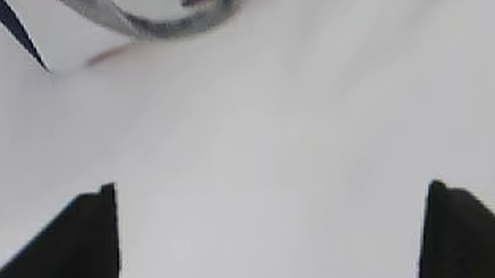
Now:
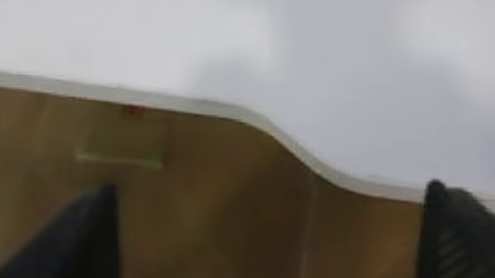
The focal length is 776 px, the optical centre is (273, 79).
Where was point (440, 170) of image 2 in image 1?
out of view
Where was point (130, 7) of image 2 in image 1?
out of view
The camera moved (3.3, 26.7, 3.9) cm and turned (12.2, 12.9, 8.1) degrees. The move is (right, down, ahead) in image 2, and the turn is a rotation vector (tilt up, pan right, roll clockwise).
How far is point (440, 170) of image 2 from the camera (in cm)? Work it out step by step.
Match in image 1: out of view, so can't triangulate
Estimated depth ≈ 31.9 cm
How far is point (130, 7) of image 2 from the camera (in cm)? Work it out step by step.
Match in image 1: out of view, so can't triangulate
Estimated depth ≈ 34.9 cm
